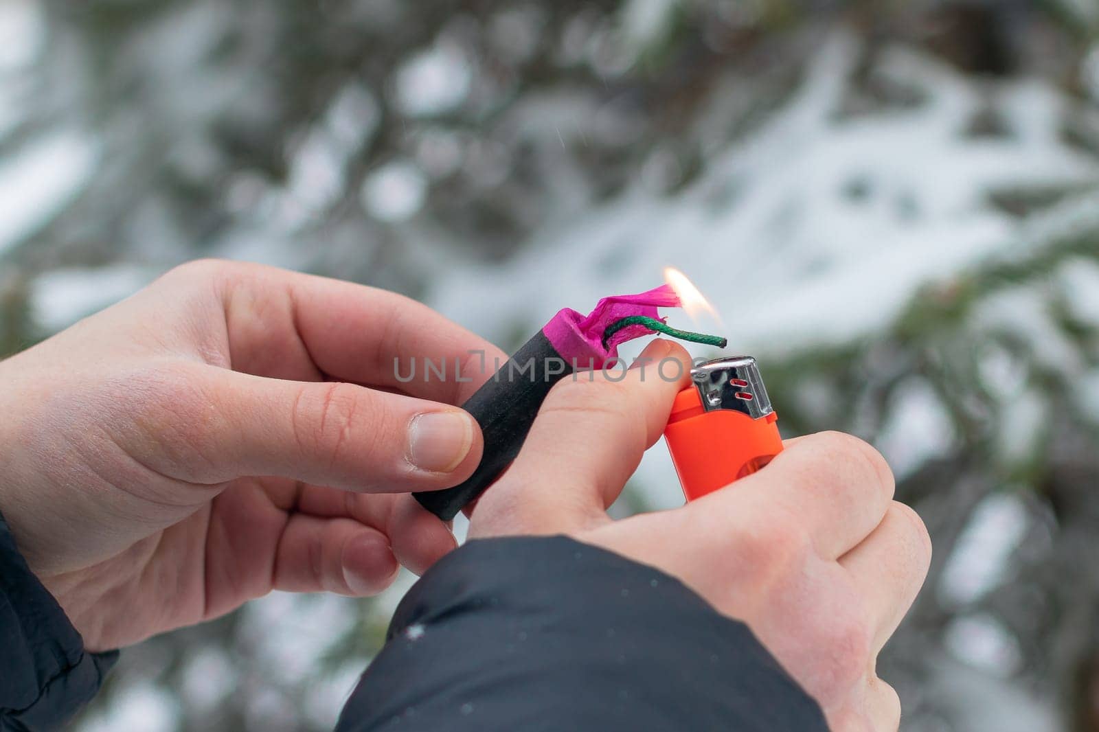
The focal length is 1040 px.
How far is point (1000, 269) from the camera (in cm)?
33.1
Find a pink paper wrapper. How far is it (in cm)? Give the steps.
Position in the image: (593, 324)
Endpoints: (554, 347), (675, 294)
Apparent size = √((675 − 554)² + (347 − 294)²) = 132 px
Actual size ≈ 3.1 cm
Depth = focal length × actual size ÷ apparent size = 1040 × 3.1 ÷ 132 = 24.4 cm
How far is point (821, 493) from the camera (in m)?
0.215
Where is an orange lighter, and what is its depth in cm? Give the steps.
Position in the image: (721, 426)
Endpoints: (694, 499), (744, 356)
Apparent size = √((744 − 694)² + (499 − 356)²) = 151 px
Actual size ≈ 3.4 cm
Depth = focal length × actual size ÷ apparent size = 1040 × 3.4 ÷ 151 = 23.4 cm
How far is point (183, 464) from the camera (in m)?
0.258
